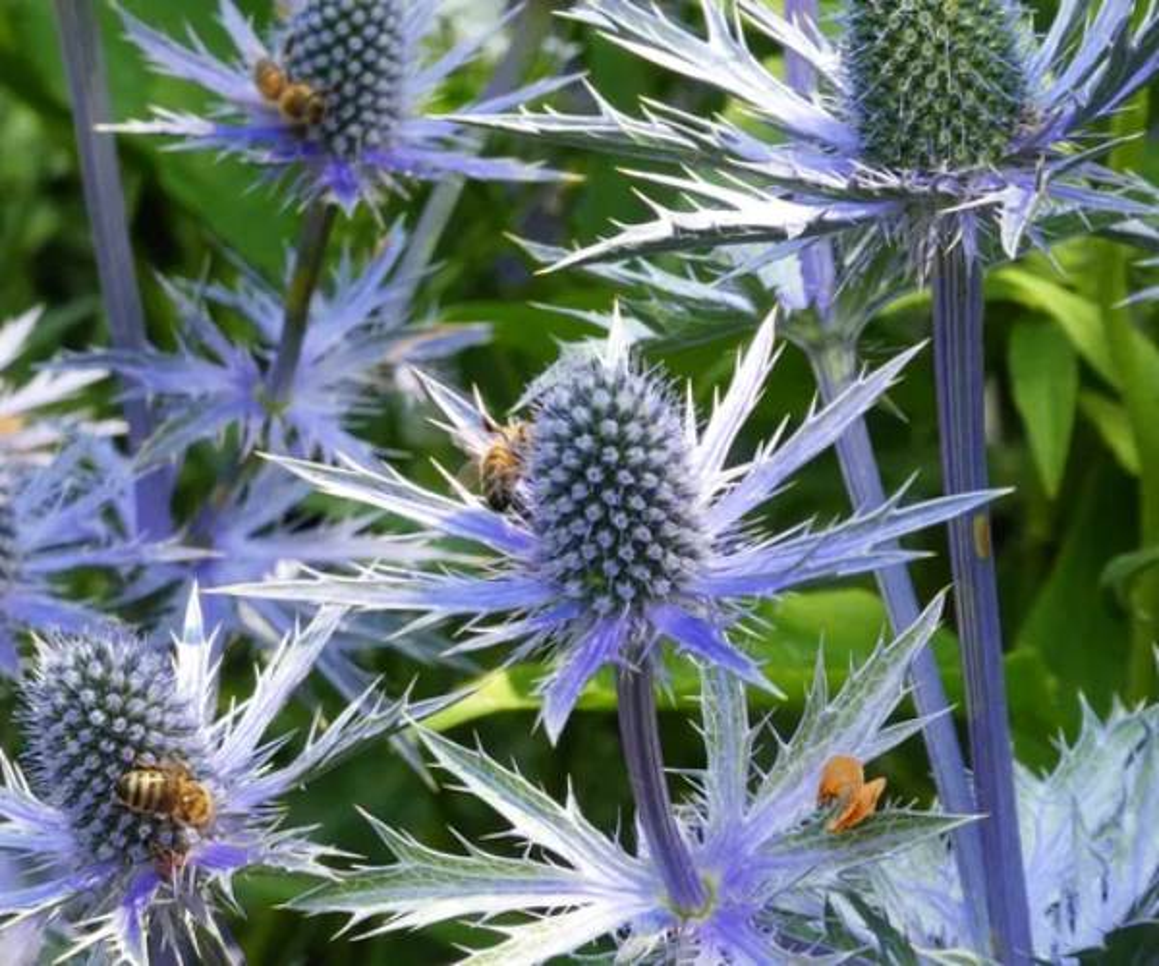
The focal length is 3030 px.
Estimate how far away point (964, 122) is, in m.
0.381
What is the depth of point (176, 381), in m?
0.516
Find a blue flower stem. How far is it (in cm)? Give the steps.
Position in the image: (978, 594)
Opposite edges: (949, 252), (1013, 965)
Apparent size = √((1013 − 949)² + (965 − 252)²) = 716 px
Actual size ≈ 9.1 cm
Depth = focal length × actual size ÷ apparent size = 3030 × 9.1 ÷ 716 = 38.5 cm
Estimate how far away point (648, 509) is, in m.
0.365
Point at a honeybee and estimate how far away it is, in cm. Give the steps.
Position in the image: (167, 795)
Opposite edges: (118, 779), (215, 810)
Apparent size = √((215 − 118)² + (810 − 779)²) = 102 px
Actual size ≈ 1.3 cm
Depth = focal length × actual size ÷ apparent size = 3030 × 1.3 ÷ 102 = 38.6 cm
